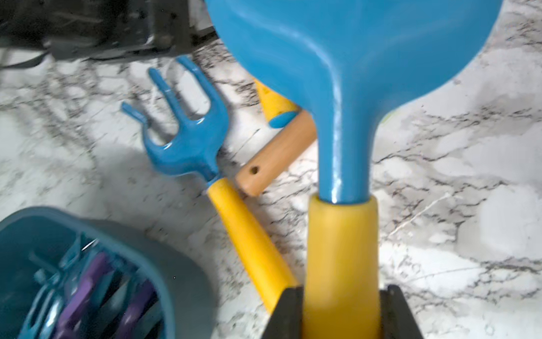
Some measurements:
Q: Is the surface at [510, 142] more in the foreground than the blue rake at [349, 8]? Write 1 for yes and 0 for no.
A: 0
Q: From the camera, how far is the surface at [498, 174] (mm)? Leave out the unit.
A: 210
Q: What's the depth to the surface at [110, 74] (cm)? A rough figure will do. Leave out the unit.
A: 36
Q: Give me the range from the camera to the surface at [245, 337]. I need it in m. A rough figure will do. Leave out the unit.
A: 0.27
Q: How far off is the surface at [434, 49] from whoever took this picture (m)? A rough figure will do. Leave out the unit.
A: 0.07
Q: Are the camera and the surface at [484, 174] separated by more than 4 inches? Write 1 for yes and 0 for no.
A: 1
